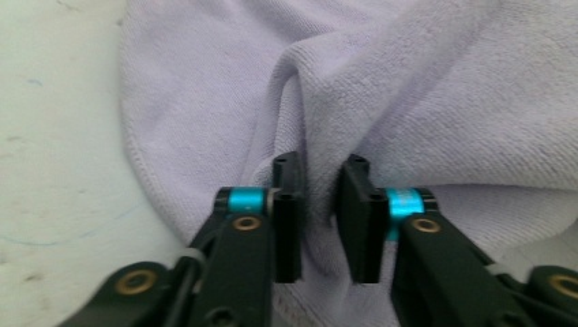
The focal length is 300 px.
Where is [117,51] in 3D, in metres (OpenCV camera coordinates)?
(-0.095, -0.062, 0.162)

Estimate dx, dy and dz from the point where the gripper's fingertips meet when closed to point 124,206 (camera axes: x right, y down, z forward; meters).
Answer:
(-0.075, 0.009, 0.003)

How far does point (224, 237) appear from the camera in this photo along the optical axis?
6.5 cm

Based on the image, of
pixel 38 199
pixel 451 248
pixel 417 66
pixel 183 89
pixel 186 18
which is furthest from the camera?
pixel 186 18

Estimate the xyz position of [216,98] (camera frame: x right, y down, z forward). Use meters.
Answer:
(-0.035, -0.031, 0.143)

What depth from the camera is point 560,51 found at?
9.2 centimetres

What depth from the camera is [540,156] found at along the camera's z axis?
8.3 cm

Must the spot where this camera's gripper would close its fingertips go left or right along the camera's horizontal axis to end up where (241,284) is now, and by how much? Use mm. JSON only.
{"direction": "left", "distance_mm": 18}

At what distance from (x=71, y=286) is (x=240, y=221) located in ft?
0.247

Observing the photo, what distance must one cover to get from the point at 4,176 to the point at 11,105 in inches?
1.59

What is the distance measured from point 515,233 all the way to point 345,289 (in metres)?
0.062

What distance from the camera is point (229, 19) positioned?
183 millimetres

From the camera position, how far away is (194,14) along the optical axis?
0.593 feet

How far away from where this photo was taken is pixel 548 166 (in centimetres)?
8.4

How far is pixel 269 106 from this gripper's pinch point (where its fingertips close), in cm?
3.8

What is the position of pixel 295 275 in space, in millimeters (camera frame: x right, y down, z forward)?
(2, 30, 79)

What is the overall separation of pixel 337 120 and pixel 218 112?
6.6cm

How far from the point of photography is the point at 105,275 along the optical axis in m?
0.103

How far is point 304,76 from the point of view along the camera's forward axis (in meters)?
0.098

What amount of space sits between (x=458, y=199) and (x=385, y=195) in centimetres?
4.3

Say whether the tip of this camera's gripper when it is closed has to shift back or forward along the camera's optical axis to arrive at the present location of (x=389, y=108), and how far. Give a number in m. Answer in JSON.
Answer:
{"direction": "back", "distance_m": 0.020}

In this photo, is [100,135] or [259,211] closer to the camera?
[259,211]

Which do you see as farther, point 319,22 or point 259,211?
point 319,22

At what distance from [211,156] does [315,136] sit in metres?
0.049

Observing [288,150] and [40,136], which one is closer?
[288,150]

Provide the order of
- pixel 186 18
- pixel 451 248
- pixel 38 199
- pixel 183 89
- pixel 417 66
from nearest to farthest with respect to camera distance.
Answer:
pixel 451 248 → pixel 417 66 → pixel 38 199 → pixel 183 89 → pixel 186 18

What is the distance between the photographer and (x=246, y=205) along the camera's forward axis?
0.259 ft
